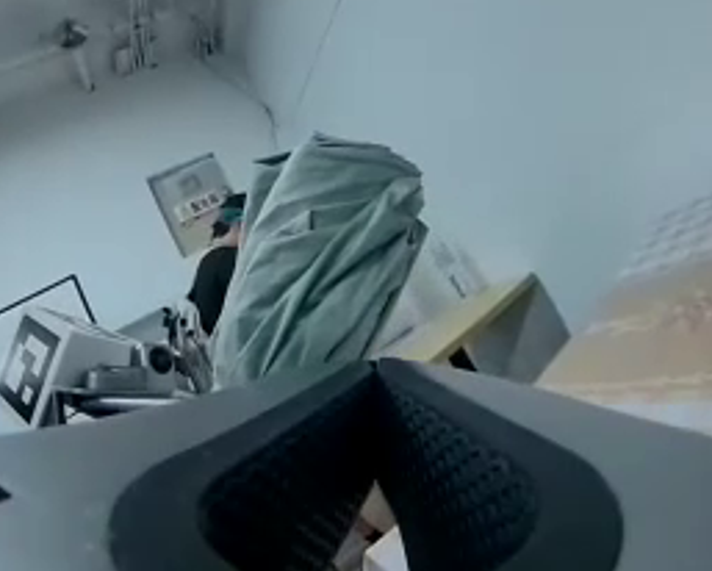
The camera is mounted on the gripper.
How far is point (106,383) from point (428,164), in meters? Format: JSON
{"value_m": 1.65}

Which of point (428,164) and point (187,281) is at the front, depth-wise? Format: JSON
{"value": "point (428,164)"}

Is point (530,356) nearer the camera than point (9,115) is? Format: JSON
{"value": true}

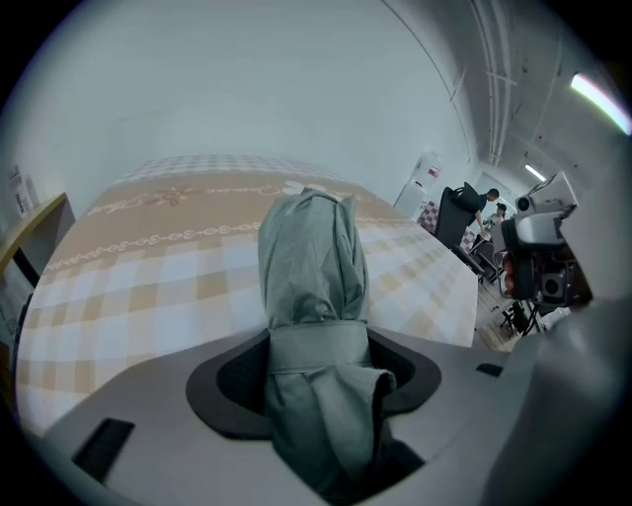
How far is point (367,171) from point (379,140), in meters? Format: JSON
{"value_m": 0.28}

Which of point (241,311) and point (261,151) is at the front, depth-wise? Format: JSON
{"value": "point (241,311)"}

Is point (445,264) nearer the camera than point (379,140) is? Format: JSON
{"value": true}

